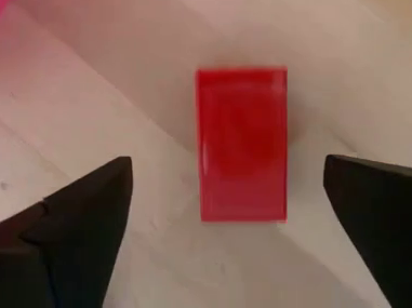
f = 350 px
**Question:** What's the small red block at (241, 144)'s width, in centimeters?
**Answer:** Looks like 3.4 centimeters.

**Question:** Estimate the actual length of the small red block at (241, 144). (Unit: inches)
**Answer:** Roughly 2.4 inches.

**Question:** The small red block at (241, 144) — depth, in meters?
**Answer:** About 0.135 meters from the camera.

